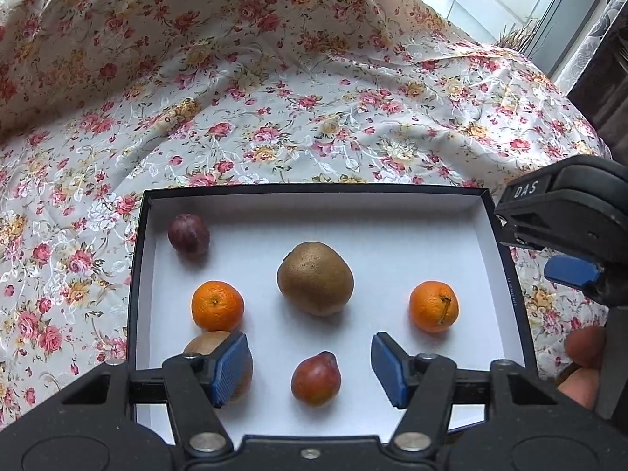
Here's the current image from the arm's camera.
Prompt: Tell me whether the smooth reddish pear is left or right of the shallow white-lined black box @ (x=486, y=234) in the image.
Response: left

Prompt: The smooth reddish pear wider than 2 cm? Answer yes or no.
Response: yes

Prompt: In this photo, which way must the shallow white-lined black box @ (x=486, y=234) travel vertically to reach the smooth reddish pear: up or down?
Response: down

